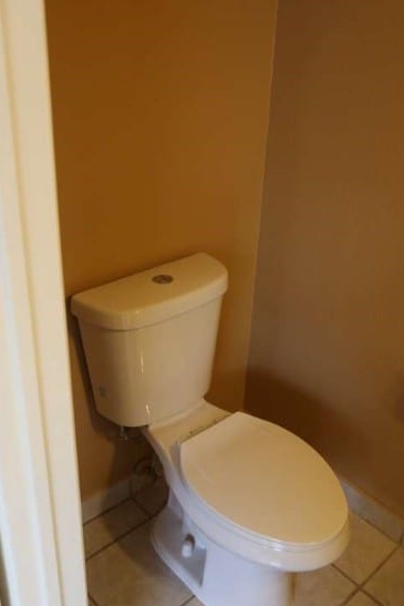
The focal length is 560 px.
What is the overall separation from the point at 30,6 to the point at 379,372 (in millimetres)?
1357

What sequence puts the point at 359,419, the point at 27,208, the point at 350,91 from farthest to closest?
the point at 359,419 > the point at 350,91 > the point at 27,208

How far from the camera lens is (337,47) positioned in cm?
142

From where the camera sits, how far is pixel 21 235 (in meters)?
0.64

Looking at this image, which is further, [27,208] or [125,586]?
[125,586]

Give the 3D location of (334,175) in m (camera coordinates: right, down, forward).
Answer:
(0.37, -0.35, 1.54)

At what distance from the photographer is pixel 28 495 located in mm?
794

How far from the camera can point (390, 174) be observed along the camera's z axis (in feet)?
4.63

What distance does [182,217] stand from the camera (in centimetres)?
158

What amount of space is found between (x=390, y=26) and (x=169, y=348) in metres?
0.96

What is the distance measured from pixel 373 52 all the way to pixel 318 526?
3.71 feet

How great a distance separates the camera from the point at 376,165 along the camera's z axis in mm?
1434

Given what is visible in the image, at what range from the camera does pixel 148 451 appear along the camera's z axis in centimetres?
187

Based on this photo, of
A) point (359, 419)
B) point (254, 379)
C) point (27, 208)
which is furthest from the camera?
point (254, 379)

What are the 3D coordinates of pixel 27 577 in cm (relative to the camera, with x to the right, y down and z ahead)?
(-26, 40, 86)

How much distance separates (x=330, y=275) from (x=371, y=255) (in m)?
0.16

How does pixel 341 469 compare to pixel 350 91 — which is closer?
pixel 350 91

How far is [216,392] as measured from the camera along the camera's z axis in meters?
1.99

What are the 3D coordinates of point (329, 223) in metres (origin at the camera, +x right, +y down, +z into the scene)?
(0.37, -0.23, 1.60)

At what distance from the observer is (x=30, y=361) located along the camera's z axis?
70 cm

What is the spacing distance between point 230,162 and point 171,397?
690mm

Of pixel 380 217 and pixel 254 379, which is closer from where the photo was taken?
pixel 380 217

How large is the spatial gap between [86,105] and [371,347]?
39.4 inches
